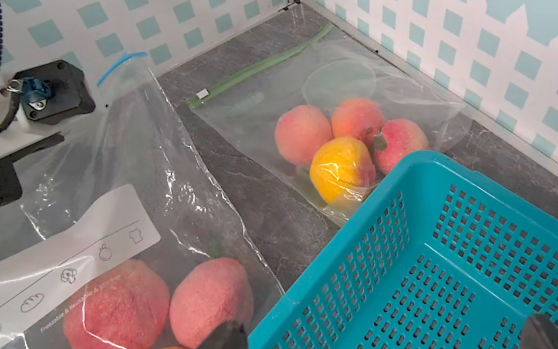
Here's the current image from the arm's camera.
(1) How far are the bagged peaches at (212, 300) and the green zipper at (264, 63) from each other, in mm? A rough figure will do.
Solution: 364 millimeters
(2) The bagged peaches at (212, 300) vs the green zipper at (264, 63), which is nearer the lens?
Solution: the bagged peaches
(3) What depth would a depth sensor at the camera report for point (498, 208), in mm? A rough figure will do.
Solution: 334 millimeters
